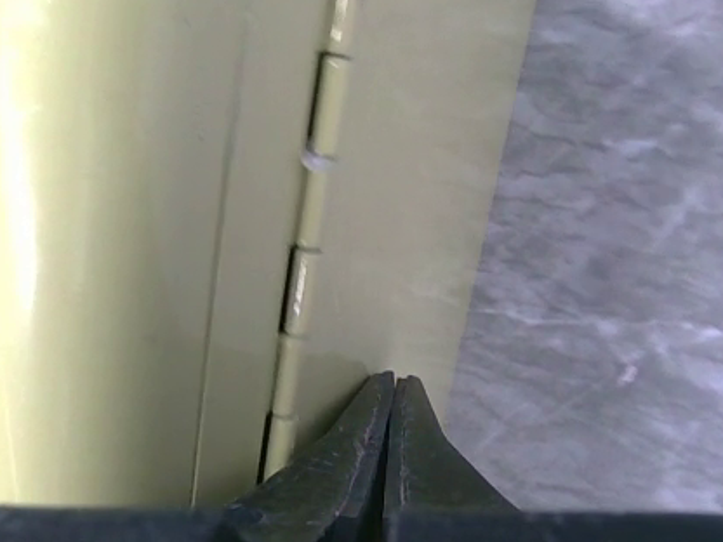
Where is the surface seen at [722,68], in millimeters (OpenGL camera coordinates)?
(121, 68, -222)

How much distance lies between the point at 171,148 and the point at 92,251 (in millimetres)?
15

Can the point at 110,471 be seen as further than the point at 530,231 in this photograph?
No

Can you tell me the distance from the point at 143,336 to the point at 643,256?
0.663 ft

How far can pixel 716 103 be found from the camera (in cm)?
22.4

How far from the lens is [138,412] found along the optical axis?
8.7cm

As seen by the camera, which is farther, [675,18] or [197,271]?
[675,18]

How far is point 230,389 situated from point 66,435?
0.077ft

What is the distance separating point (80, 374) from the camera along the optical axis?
83 millimetres

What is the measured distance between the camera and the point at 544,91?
242mm

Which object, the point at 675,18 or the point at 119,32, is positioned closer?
the point at 119,32

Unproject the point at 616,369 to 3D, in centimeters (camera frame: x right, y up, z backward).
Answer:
(9.6, -3.7, -25.0)

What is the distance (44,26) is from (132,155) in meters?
0.015

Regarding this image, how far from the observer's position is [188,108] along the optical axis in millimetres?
82

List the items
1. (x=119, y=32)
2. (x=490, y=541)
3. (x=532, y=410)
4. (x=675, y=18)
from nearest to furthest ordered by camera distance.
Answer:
(x=490, y=541), (x=119, y=32), (x=675, y=18), (x=532, y=410)

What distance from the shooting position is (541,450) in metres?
0.266

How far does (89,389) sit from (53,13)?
4.2 centimetres

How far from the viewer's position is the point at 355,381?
5.68 inches

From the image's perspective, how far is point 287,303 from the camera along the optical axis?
4.41 inches

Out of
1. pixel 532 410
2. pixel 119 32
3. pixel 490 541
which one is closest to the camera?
pixel 490 541

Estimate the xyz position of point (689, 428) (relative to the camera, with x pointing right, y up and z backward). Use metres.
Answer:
(0.123, -0.059, -0.244)

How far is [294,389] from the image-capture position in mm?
115

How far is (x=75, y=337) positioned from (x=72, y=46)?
3.2 centimetres
